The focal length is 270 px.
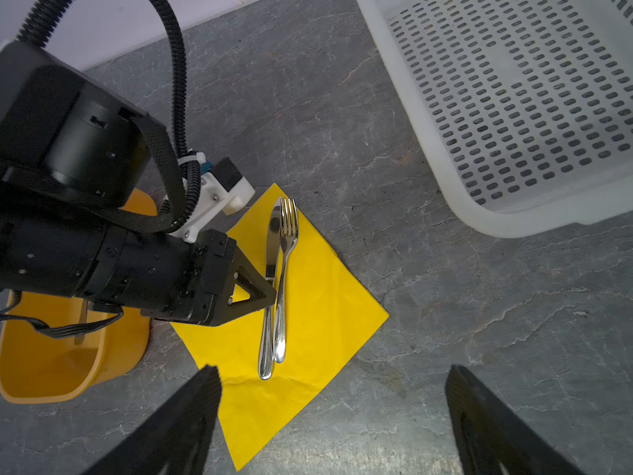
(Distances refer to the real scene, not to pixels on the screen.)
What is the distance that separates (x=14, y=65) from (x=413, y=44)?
0.34 meters

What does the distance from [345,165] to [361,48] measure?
6.11 inches

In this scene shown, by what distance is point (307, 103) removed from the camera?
347 millimetres

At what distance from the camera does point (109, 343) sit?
293mm

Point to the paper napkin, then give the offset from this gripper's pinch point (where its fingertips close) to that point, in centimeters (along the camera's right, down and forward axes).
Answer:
(319, 313), offset (0.0, 2.7, 18.6)

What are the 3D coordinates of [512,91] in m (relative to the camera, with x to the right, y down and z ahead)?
(0.202, -0.141, 0.257)

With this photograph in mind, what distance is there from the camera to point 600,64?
9.30 inches

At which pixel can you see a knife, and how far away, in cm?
[273, 242], 31.7 cm

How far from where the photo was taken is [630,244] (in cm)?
20.9

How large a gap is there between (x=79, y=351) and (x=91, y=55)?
506mm

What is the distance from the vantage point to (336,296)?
0.920 ft

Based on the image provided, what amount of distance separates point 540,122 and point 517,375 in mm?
221

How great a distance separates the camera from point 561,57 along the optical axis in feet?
0.82

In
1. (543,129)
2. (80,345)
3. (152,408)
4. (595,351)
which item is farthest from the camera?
(80,345)

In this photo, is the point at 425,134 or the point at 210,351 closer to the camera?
the point at 425,134

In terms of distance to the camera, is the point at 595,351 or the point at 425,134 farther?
the point at 595,351

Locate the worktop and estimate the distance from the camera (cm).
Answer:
(483, 307), 23.6 cm

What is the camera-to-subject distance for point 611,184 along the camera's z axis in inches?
5.51

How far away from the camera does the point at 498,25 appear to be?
276 mm

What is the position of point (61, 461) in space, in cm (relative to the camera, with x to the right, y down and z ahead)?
(-31.1, 25.6, 35.6)
